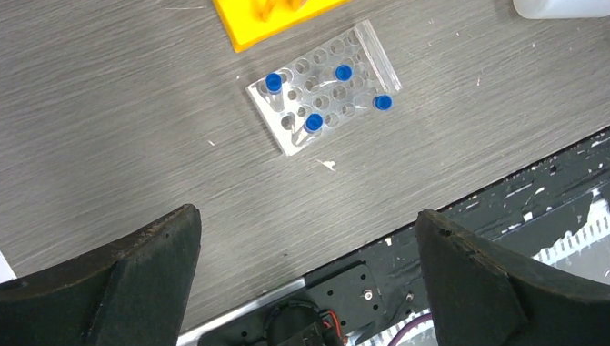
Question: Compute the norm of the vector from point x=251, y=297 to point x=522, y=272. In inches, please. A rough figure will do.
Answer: About 15 in.

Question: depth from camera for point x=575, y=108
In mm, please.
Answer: About 455 mm.

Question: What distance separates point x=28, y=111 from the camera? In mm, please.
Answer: About 357 mm.

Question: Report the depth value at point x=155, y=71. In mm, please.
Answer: About 370 mm.

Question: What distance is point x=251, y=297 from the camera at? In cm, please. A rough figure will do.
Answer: About 42 cm.

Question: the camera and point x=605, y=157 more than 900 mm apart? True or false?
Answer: False.

